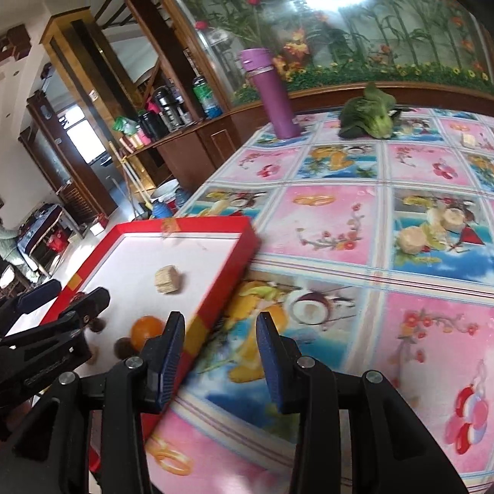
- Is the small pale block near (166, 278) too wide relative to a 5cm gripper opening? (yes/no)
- no
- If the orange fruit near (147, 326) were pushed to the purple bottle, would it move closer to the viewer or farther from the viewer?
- farther
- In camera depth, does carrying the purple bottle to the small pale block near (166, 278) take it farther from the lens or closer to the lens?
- closer
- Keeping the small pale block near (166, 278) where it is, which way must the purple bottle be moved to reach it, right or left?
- left
